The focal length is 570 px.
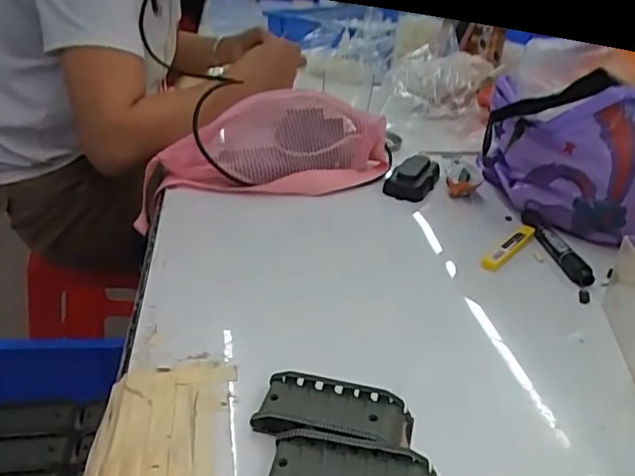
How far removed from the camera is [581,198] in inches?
23.73

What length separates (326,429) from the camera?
1.130ft

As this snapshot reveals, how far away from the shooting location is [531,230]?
0.622m

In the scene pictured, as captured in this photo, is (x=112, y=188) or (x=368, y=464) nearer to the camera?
(x=368, y=464)

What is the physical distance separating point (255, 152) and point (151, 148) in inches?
8.63

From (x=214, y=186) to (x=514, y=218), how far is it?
352 mm

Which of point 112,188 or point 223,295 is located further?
point 112,188

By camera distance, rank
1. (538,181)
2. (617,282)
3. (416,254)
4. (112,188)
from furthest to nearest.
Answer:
(112,188)
(416,254)
(538,181)
(617,282)

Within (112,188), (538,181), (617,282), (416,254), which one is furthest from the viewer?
(112,188)

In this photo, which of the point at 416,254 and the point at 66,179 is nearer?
the point at 416,254

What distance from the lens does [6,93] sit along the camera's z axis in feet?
2.823

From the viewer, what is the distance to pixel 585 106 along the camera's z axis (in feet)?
1.899

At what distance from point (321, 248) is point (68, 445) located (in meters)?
0.357

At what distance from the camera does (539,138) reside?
611mm

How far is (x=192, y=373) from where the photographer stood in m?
0.406

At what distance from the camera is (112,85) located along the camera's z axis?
2.178ft

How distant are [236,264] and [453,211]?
0.910 ft

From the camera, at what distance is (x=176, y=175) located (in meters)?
0.686

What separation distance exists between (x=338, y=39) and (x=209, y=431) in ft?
3.473

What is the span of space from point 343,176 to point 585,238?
0.293 metres

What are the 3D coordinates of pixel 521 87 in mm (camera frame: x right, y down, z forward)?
(243, -180, 675)

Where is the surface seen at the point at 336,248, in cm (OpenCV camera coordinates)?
(2.4, 1.4, 71.7)

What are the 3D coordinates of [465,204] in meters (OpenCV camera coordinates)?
(0.183, -0.042, 0.701)
